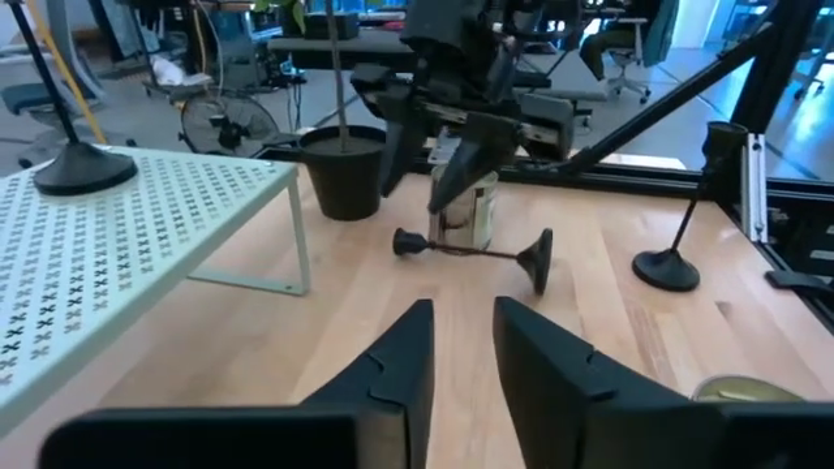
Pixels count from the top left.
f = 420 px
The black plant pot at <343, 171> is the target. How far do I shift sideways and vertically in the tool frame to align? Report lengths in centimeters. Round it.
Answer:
10 to the left, 4 down
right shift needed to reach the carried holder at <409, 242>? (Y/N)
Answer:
N.
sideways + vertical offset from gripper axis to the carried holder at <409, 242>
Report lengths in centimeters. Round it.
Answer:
2 to the left, 12 down
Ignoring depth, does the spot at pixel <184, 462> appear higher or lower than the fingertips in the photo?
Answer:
Lower.
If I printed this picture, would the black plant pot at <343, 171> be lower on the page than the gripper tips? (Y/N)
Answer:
N.
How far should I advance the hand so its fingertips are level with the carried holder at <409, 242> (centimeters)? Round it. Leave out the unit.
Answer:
36
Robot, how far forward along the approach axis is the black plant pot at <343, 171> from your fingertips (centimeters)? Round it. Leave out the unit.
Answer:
41
